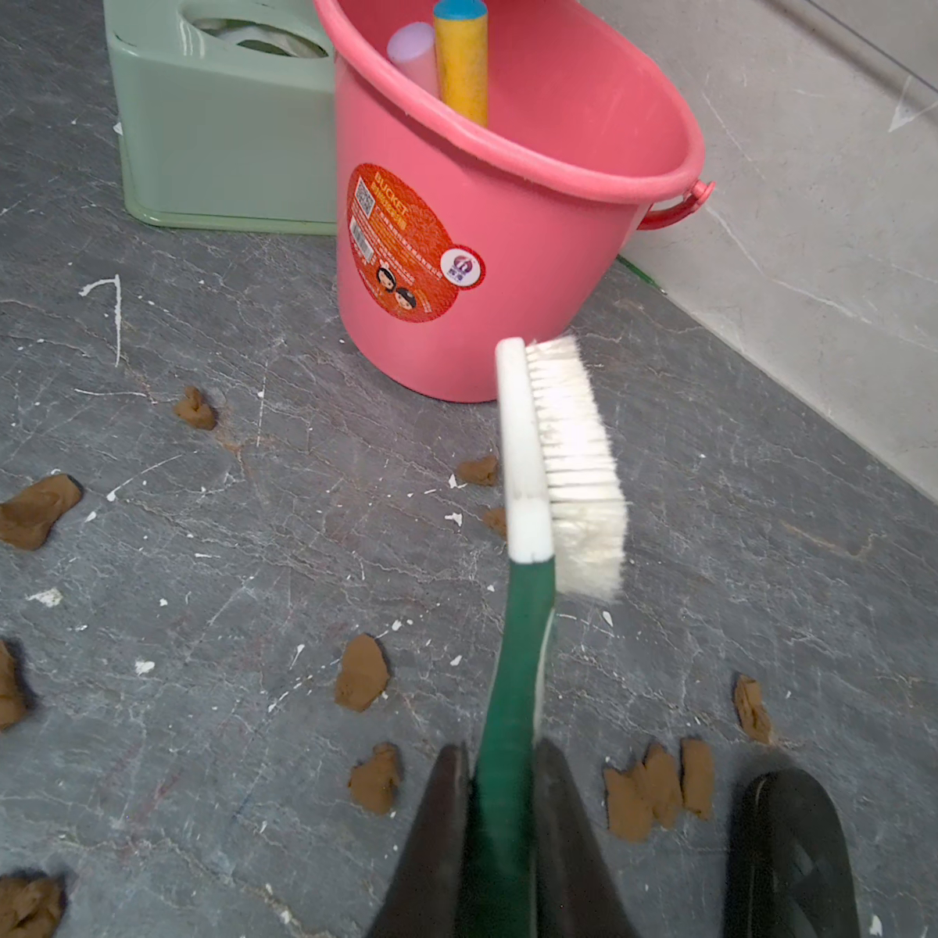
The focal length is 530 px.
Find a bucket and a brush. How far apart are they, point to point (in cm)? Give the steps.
Bucket: at (487, 223), depth: about 24.7 cm
Brush: at (565, 503), depth: about 12.1 cm
Offset in the image plane: about 11.8 cm
Depth offset = 24.7 - 12.1 = 12.6 cm
Total distance = sqrt(offset in the image plane^2 + depth offset^2) = sqrt(11.8^2 + 12.6^2) = 17.3 cm
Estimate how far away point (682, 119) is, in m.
0.300
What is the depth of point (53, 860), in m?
0.194
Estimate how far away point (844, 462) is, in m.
0.512
